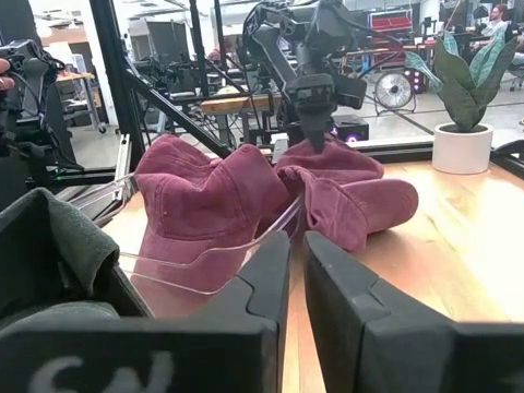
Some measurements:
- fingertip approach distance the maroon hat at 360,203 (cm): 29.0
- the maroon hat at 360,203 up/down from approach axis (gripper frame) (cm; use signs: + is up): -9.6
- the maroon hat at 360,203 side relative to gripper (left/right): right
